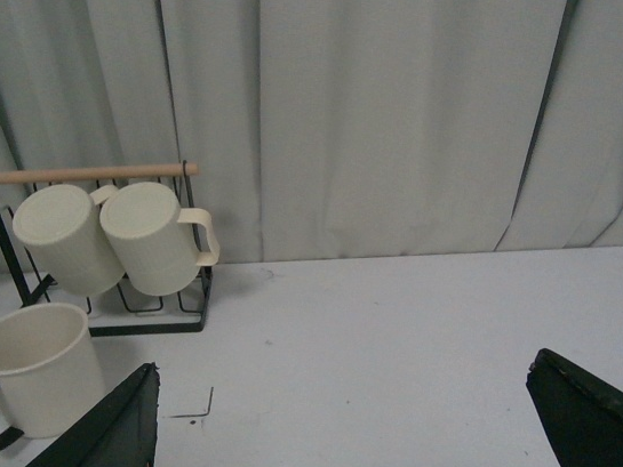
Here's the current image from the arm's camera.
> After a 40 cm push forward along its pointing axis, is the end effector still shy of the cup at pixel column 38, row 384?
no
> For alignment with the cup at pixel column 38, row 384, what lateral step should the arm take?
Looks like 20.7 cm left.
